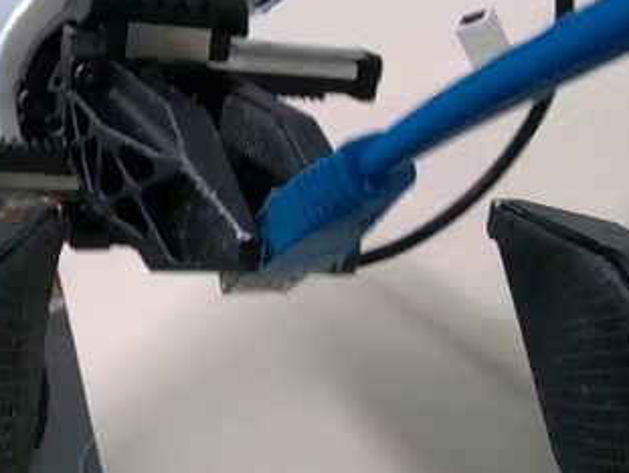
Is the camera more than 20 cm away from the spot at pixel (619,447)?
Nope.

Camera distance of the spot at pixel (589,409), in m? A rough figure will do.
0.08 m.

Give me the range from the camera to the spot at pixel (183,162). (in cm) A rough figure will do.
12 cm.

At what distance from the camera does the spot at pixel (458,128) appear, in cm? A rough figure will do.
9 cm.

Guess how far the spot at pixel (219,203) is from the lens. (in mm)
112 mm.

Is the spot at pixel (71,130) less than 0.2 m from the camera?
Yep.

